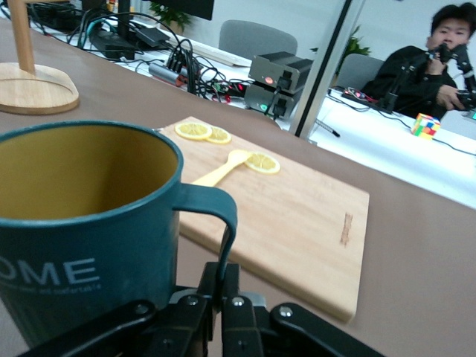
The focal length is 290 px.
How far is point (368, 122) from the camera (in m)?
0.90
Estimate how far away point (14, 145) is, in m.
0.12
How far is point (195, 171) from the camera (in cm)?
37.7
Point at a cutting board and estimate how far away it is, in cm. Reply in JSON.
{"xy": [300, 239], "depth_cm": 31.7}
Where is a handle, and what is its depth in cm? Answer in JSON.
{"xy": [195, 198], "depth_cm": 11.4}
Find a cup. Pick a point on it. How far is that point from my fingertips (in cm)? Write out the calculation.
Where the fingertips would meet: pixel (222, 290), depth ≈ 16.4 cm
Cup: pixel (93, 193), depth ≈ 14.6 cm
Ahead = object depth - fingertip depth = 14.6 - 16.4 = -1.8 cm
Right of the fingertips ≈ -6.4 cm
Down from the fingertips ≈ -5.6 cm
Distance = √(ahead² + right² + down²) = √((-1.8)² + (-6.4)² + (-5.6)²) = 8.7 cm
